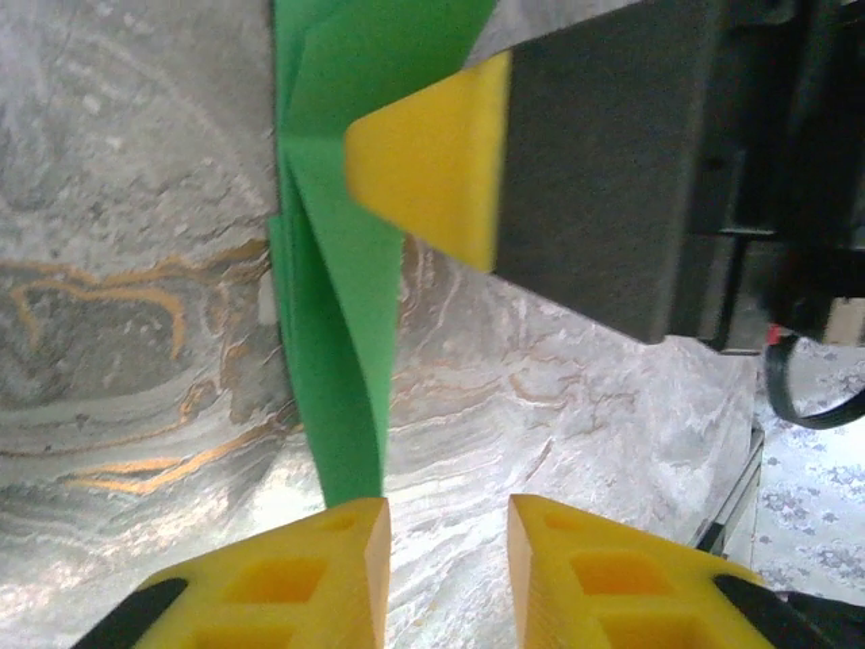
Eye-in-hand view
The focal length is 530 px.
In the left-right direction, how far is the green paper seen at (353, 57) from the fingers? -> It comes to 2.3 cm left.
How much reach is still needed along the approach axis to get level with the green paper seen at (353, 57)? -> 7.6 cm along the approach axis.
